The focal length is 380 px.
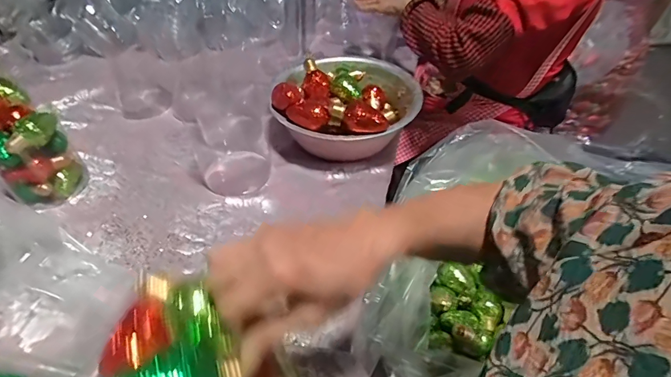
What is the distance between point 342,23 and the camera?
122.0cm

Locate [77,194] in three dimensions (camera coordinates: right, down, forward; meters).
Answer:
(-0.485, 0.011, 0.667)

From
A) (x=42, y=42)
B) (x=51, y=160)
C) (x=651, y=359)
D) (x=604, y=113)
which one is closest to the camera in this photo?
(x=651, y=359)

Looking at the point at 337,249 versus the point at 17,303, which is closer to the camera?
the point at 337,249

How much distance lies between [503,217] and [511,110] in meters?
0.665

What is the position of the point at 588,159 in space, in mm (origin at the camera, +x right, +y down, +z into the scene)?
(481, -56, 786)

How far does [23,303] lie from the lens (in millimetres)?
509

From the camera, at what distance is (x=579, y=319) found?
22.1cm

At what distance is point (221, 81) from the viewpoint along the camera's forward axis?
33.85 inches

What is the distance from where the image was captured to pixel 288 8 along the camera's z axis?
99.3cm

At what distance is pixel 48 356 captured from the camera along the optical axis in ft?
1.497

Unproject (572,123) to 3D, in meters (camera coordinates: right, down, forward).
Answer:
(0.959, -0.270, 1.663)

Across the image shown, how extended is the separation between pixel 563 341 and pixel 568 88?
0.869 metres

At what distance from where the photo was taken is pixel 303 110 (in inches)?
25.27

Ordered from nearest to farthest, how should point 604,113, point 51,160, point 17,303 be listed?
point 17,303 → point 51,160 → point 604,113

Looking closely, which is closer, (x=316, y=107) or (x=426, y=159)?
(x=316, y=107)

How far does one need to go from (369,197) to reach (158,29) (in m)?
0.744

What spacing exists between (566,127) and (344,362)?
1.572 meters

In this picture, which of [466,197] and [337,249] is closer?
[337,249]

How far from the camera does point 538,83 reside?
86.4 centimetres

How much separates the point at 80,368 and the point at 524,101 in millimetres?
956

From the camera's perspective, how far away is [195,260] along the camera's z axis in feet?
1.912

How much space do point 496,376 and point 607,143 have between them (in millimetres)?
1603
